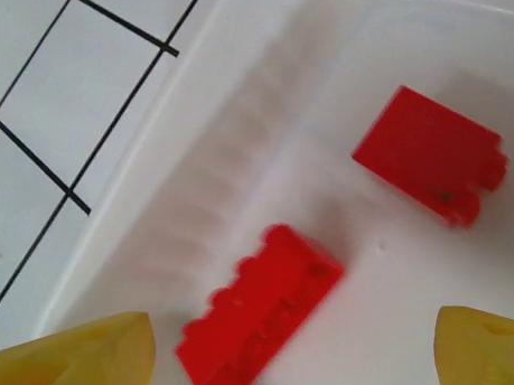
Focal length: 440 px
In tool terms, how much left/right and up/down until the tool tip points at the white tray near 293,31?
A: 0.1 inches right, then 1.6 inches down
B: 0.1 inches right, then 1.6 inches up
B
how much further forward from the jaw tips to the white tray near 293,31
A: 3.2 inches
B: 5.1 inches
B
